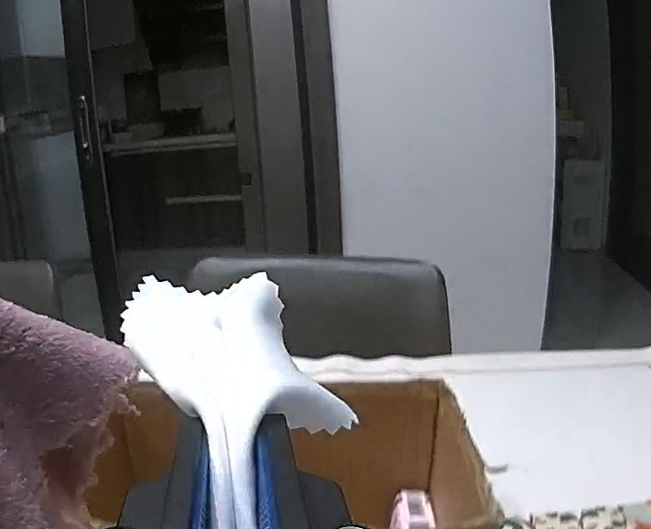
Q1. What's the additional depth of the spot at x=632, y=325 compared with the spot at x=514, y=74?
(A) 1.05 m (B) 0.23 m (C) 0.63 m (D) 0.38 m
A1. A

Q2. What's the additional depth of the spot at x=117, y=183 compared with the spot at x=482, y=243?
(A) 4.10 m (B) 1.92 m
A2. B

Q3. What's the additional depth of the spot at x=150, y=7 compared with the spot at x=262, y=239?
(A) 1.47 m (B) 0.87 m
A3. A

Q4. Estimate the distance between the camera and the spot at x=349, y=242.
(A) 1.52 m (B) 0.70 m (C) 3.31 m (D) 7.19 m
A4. A

